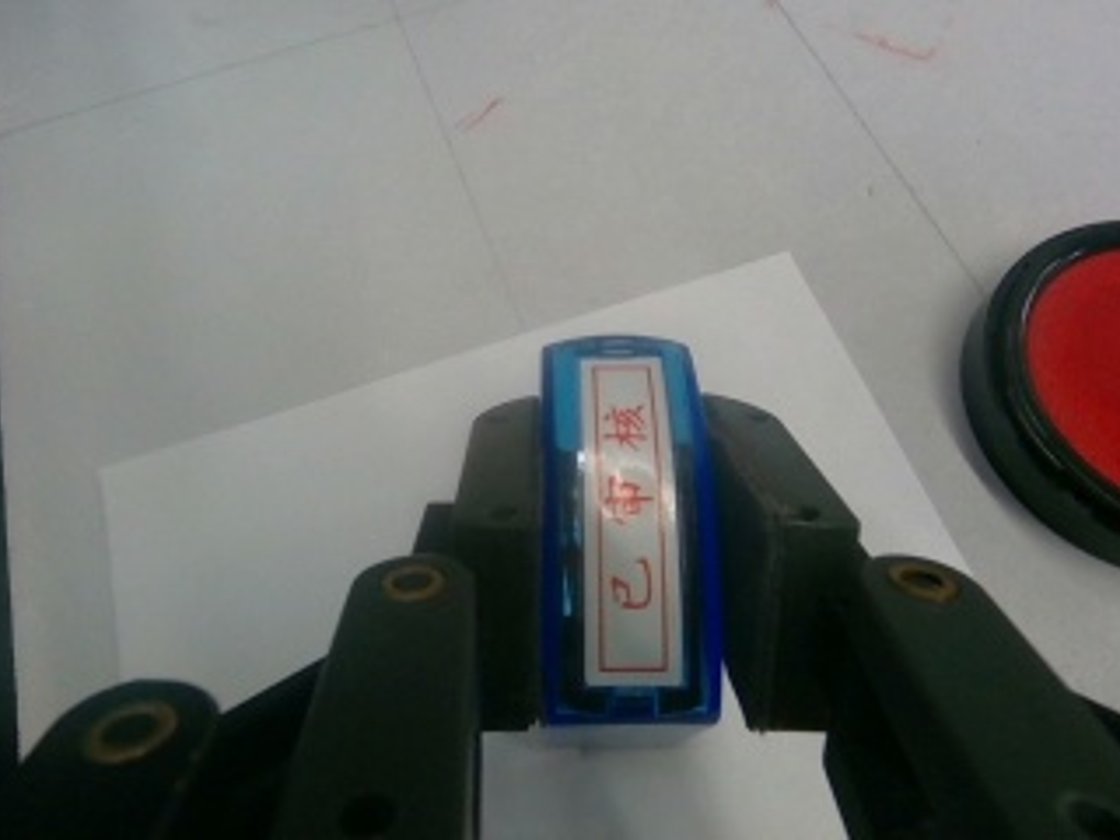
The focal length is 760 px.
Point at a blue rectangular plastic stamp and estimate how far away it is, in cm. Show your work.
Position in the image: (631, 656)
Opposite edges: (631, 337), (631, 722)
Span in pixels = 722 - 337 = 385 px
Real span ≈ 4.6 cm
Distance from the camera = focal length · real span / span in pixels = 760 · 4.6 / 385 = 9.1 cm
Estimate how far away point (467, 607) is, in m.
0.07
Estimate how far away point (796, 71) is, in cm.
18.3
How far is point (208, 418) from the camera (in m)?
0.15
